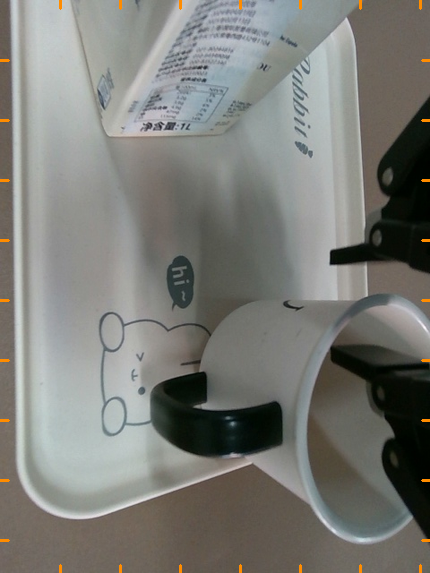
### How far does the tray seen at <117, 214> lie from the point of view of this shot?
17.2cm.

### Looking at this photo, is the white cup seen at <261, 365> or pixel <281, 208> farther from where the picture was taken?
Pixel <281, 208>.

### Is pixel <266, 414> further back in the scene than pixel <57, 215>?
No.

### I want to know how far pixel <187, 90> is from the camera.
15.2cm.

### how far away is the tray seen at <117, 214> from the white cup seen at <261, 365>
10.0cm.

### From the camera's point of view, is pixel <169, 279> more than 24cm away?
No.

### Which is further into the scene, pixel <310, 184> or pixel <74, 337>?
Pixel <310, 184>.

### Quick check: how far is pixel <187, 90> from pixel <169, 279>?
9.0cm.

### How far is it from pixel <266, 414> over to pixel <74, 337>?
9.4cm.

